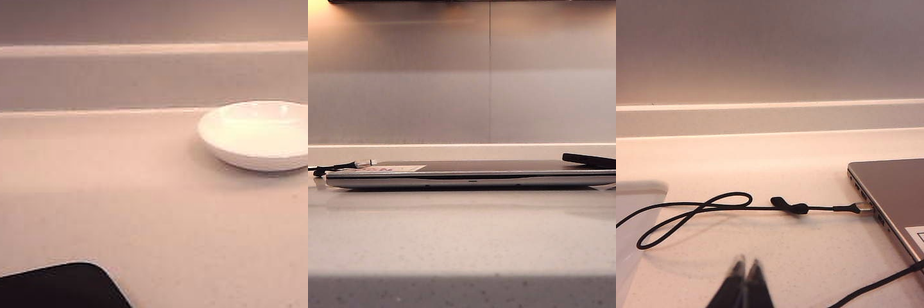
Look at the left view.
Q: Can you measure the spot at pixel 185,110 to the spot at pixel 215,290?
(A) 44 cm
(B) 25 cm
(C) 78 cm
(D) 14 cm
A: (B)
Q: Depth estimate for the small white dish at pixel 270,134, please.
(A) 76 cm
(B) 45 cm
(C) 128 cm
A: (B)
Q: What's the z-distance of the spot at pixel 215,290 from the camera?
(A) 13 cm
(B) 3 cm
(C) 29 cm
(D) 6 cm
A: (C)
Q: How far is the small white dish at pixel 270,134 located from the spot at pixel 247,252?
(A) 15 cm
(B) 27 cm
(C) 8 cm
(D) 48 cm
A: (A)
Q: The spot at pixel 185,110 is how far from the camera?
(A) 76 cm
(B) 52 cm
A: (B)
Q: Is the spot at pixel 291,142 at a shallower depth than the spot at pixel 211,106?
(A) Yes
(B) No
A: (A)
Q: Find out if the spot at pixel 275,43 is farther than 40 cm from the camera
(A) Yes
(B) No
A: (A)
